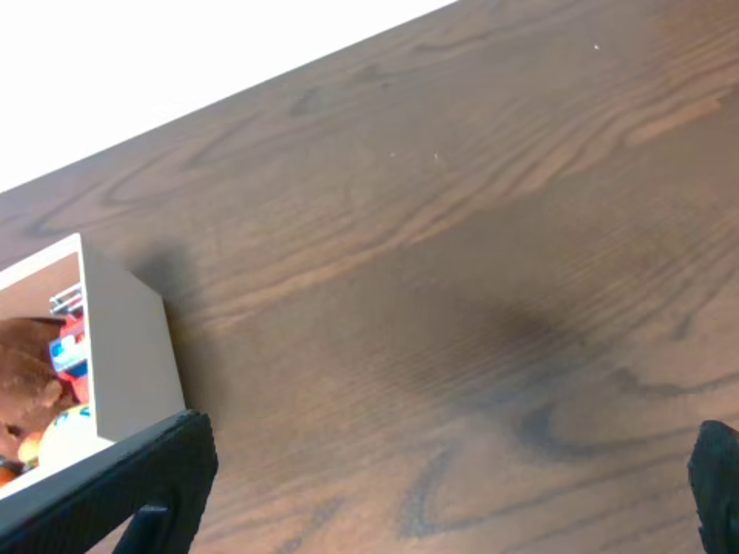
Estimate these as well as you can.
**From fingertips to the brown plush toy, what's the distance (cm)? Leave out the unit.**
40.4

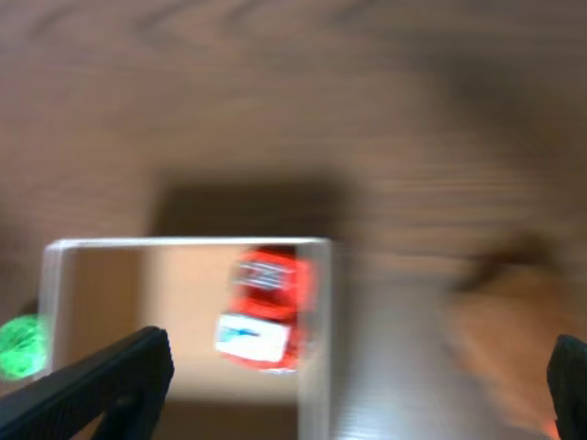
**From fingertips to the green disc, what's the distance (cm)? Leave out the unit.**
38.9

